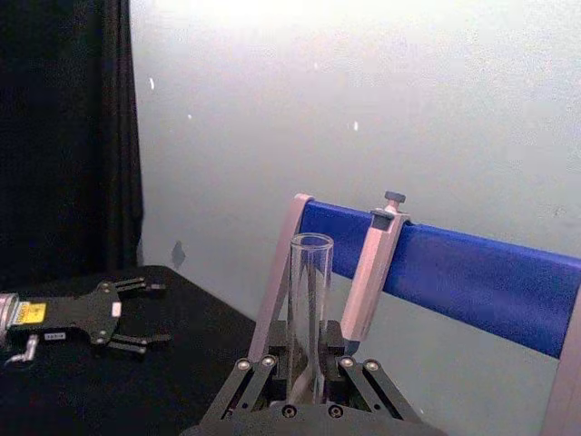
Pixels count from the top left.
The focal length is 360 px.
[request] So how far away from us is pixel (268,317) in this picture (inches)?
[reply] 16.1 inches
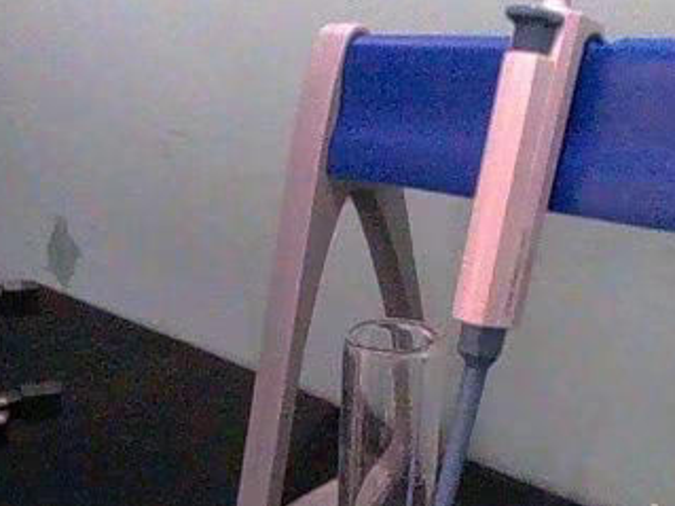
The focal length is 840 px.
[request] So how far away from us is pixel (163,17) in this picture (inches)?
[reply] 26.0 inches
